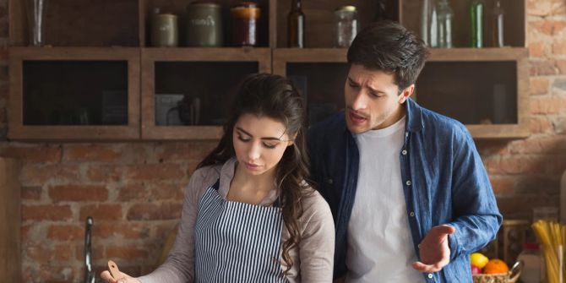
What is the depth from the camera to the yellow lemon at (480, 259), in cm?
286.3
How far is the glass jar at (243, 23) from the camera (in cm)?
291.6
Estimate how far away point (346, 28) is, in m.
3.00
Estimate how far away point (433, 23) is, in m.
2.99
